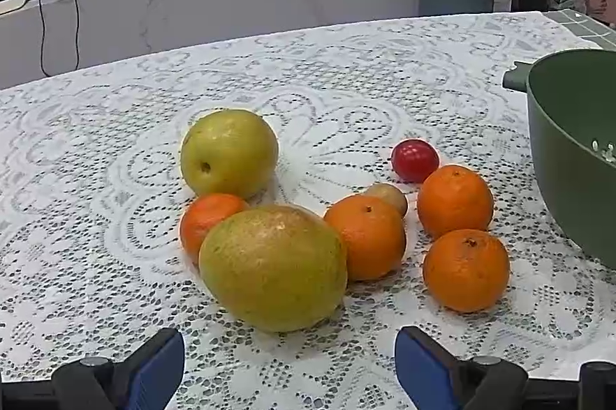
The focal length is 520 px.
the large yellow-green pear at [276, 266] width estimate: 2.6 in
